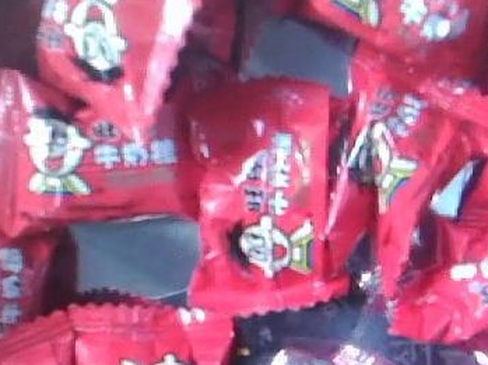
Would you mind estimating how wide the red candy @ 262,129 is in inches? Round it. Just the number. 1
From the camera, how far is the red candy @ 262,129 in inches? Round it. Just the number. 5
